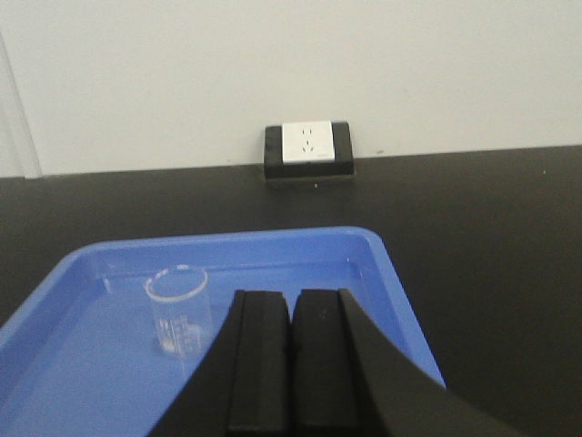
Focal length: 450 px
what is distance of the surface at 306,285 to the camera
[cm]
45.2 centimetres

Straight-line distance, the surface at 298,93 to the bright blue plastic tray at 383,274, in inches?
17.4 inches

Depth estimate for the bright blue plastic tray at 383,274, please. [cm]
41.2 centimetres

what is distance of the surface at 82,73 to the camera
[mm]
760 millimetres

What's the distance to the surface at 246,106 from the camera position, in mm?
777 millimetres

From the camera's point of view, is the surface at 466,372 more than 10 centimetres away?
yes

